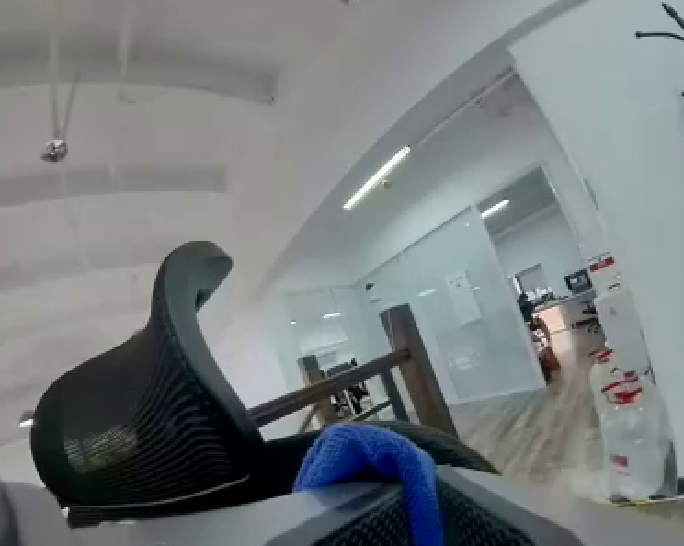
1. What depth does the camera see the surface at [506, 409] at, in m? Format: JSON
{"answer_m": 2.344}
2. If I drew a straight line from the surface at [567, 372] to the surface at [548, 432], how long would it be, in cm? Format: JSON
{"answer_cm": 157.3}
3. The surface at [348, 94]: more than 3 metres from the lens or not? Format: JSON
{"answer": false}
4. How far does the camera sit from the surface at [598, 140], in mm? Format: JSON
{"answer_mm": 752}
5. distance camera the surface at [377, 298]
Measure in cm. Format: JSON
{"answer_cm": 456.2}
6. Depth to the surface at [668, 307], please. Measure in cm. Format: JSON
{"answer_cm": 55.1}
